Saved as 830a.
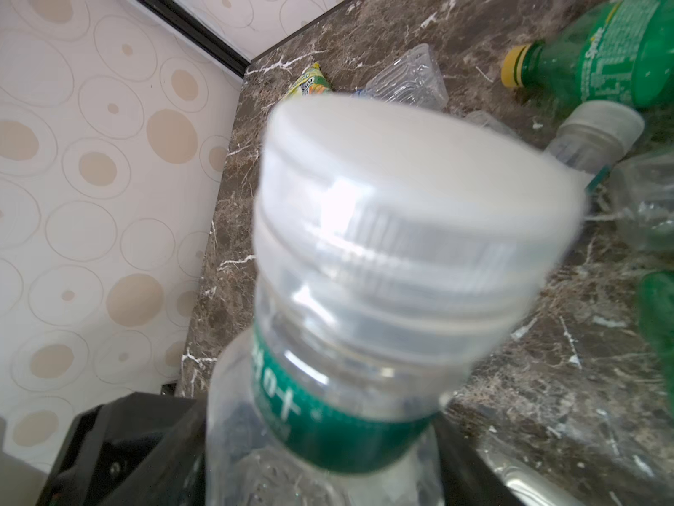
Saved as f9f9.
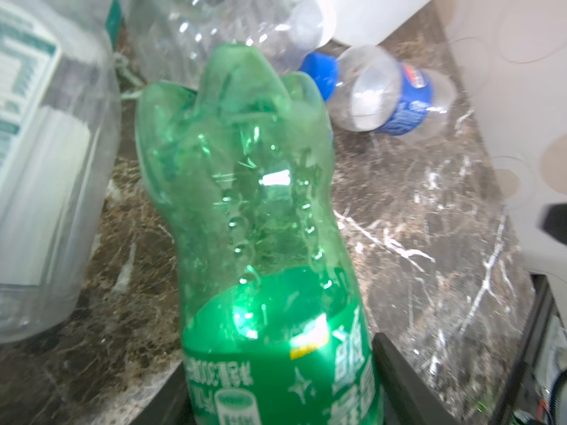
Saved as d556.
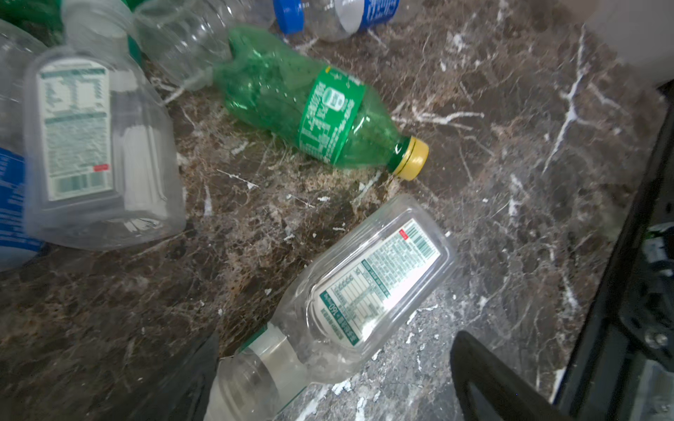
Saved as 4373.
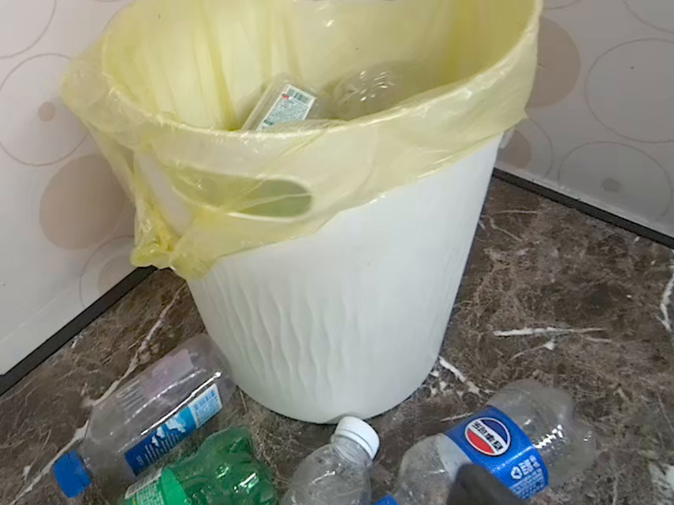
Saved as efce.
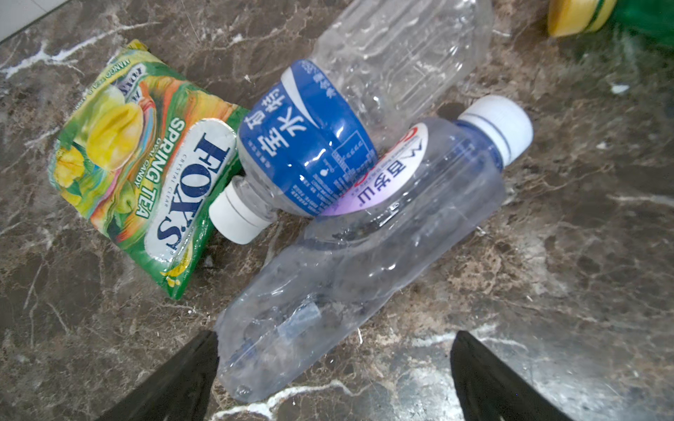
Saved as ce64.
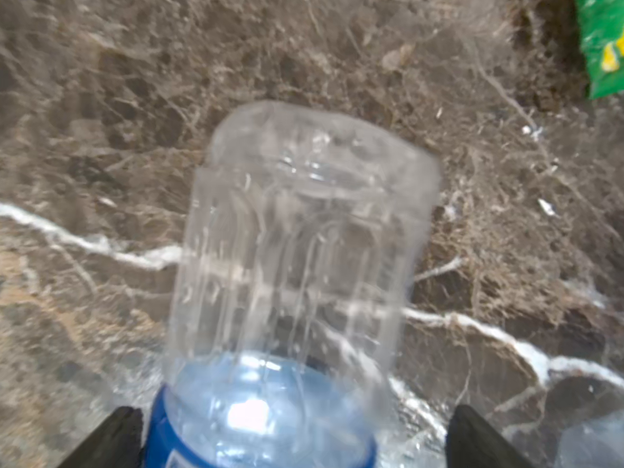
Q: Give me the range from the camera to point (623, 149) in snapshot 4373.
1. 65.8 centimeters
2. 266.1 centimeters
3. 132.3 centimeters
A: 1
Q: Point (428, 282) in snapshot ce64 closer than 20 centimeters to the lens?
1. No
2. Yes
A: 2
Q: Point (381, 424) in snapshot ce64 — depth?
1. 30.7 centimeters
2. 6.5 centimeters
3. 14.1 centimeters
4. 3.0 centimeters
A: 3
